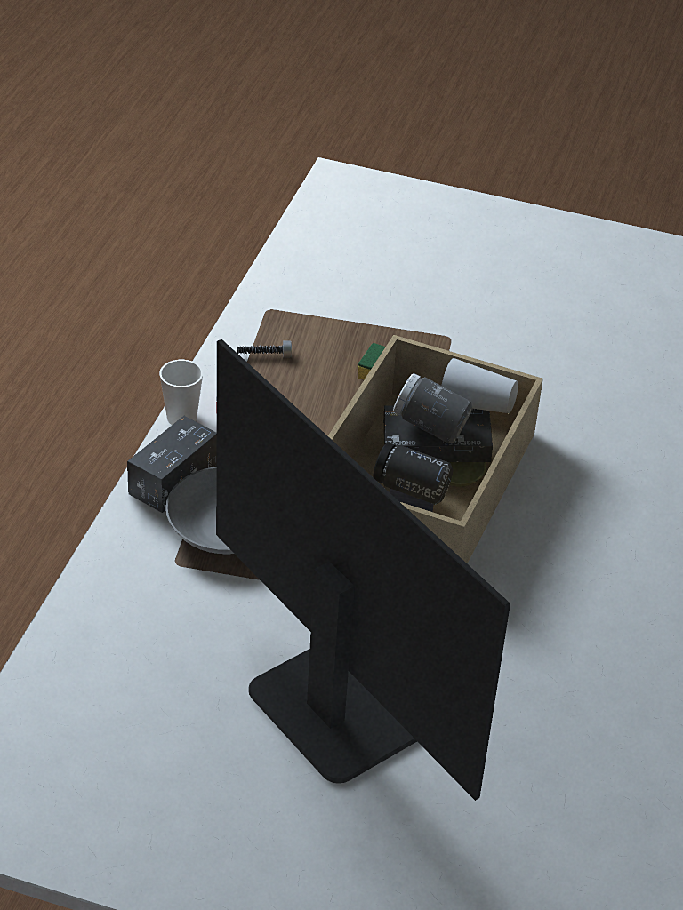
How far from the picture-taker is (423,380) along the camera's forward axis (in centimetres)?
289.2

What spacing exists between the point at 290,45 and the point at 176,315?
4.425 ft

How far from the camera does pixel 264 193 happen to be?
16.051 ft

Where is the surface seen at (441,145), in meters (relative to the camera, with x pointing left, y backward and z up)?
(-0.278, -5.109, 0.860)

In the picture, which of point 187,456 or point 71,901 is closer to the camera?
point 71,901

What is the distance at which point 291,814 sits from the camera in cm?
245.6

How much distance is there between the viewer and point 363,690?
8.562 ft

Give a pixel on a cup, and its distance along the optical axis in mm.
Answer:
[480,387], 2928 mm

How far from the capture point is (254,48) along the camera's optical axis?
5.456m

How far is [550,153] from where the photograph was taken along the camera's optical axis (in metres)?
5.105

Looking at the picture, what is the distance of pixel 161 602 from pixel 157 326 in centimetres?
180.4

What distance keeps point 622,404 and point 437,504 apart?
0.420 meters

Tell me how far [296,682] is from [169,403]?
59.6cm

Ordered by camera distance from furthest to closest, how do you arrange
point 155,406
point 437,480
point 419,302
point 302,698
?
1. point 155,406
2. point 419,302
3. point 437,480
4. point 302,698

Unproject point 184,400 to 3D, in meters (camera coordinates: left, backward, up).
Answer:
(0.254, -2.979, 0.089)

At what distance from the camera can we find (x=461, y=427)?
9.504 ft

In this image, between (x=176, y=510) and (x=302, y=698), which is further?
(x=176, y=510)

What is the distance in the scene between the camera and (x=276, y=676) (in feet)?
8.601
